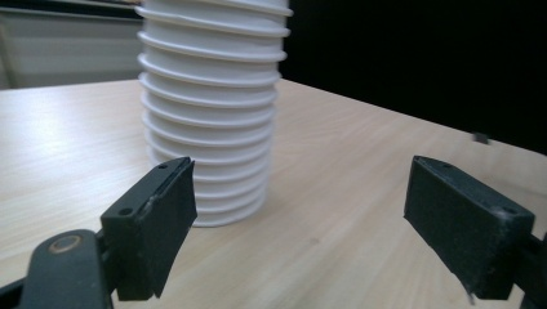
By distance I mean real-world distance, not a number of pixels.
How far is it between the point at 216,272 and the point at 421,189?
12.0 centimetres

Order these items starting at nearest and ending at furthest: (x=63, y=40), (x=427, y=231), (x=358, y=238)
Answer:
(x=427, y=231)
(x=358, y=238)
(x=63, y=40)

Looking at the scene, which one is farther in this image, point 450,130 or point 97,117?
point 450,130

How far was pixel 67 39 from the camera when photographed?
129.3 cm

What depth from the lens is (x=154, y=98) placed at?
0.526 ft

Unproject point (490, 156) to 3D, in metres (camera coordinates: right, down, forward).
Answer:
(0.294, 0.002, 0.376)

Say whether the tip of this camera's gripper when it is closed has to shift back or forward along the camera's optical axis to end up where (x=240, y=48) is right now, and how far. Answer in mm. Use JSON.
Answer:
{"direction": "forward", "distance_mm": 31}

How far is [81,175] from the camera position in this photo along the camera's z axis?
0.740 ft

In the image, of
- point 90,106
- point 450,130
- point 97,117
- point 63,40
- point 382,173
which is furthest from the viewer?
point 63,40

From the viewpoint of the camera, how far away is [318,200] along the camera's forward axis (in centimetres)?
23.4

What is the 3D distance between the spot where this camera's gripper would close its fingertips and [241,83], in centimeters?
6.6

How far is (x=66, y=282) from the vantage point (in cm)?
5.1

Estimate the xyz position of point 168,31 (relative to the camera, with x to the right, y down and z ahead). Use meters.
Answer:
(-0.053, -0.062, 0.140)

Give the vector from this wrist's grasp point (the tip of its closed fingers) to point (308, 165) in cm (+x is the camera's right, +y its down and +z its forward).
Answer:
(2.7, 0.4, 17.4)

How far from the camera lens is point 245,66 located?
0.151m

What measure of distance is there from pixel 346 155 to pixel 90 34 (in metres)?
1.542

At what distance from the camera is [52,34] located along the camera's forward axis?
124.4 cm

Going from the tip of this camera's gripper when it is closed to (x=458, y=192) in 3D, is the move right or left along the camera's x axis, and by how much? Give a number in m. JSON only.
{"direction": "right", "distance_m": 0.040}

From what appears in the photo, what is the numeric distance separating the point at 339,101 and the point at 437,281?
1.320ft

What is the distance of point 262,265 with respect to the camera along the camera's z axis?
0.548ft

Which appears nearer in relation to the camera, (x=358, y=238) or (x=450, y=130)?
(x=358, y=238)

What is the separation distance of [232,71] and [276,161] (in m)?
0.149

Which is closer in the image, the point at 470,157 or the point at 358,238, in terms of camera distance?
the point at 358,238

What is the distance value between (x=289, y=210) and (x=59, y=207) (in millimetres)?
161

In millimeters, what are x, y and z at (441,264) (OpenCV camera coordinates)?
(112, 73, 185)

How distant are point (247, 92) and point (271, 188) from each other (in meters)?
0.105

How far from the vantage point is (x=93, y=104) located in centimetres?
37.1
